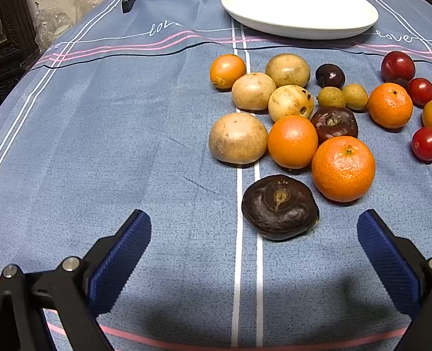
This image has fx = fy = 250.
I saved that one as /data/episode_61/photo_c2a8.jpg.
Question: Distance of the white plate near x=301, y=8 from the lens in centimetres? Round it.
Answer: The white plate near x=301, y=8 sits about 34 centimetres away.

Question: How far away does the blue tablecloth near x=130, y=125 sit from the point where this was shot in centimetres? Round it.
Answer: Somewhere near 24 centimetres.

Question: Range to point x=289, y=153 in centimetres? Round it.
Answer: It's roughly 17 centimetres from the lens.

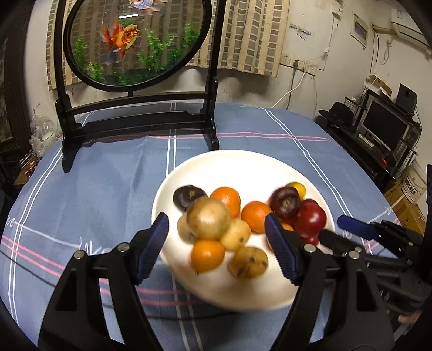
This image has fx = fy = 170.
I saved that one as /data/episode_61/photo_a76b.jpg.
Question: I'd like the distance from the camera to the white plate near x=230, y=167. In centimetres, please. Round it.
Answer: Close to 28 centimetres.

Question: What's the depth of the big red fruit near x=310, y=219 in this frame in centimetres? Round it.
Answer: 16 centimetres or so.

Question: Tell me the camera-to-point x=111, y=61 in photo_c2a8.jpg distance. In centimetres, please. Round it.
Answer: Somewhere near 31 centimetres.

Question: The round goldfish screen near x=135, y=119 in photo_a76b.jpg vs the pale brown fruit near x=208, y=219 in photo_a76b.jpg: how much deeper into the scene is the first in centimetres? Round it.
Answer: Roughly 17 centimetres farther from the camera.

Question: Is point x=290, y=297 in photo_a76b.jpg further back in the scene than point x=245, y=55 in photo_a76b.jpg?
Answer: No.

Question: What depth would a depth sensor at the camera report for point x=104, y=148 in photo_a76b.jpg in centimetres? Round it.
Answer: It's 31 centimetres away.

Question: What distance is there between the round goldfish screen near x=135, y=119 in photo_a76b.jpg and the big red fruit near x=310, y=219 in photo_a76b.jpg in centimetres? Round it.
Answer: Roughly 36 centimetres in a straight line.

